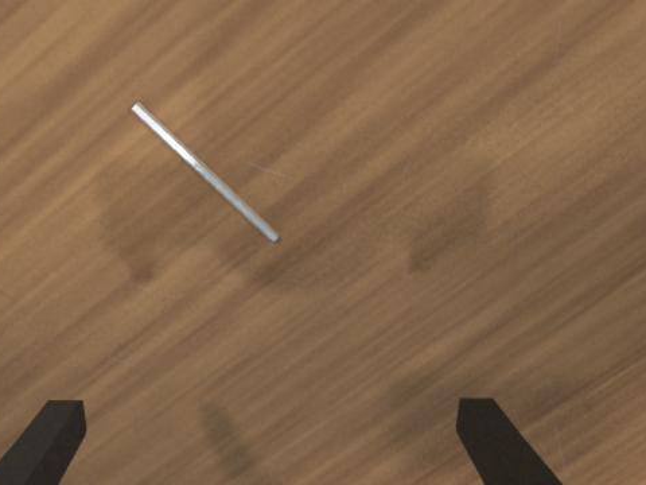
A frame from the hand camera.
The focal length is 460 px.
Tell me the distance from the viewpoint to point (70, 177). about 0.142m
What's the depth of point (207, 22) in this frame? about 0.137m
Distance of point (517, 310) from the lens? about 0.183m
